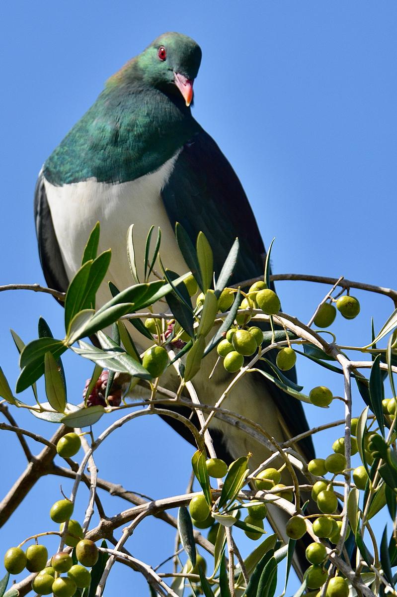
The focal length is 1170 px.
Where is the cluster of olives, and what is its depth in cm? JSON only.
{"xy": [342, 307], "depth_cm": 101.0}
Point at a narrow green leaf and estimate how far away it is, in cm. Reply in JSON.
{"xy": [376, 393], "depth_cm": 93.6}
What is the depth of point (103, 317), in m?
0.878
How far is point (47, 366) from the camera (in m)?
0.919
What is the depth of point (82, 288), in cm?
89.5
